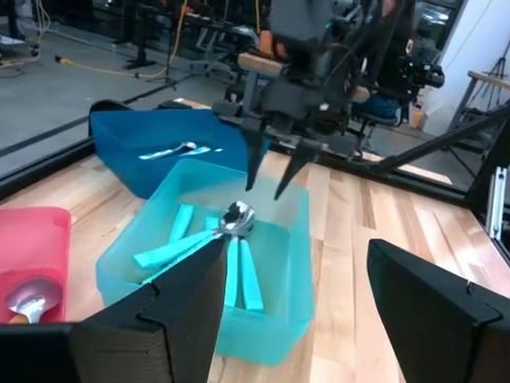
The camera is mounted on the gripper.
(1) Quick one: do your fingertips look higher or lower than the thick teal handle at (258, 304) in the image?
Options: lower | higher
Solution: higher
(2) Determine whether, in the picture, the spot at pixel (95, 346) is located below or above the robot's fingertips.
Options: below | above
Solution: below
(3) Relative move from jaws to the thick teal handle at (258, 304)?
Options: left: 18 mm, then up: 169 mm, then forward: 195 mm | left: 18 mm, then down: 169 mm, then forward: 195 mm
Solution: left: 18 mm, then down: 169 mm, then forward: 195 mm
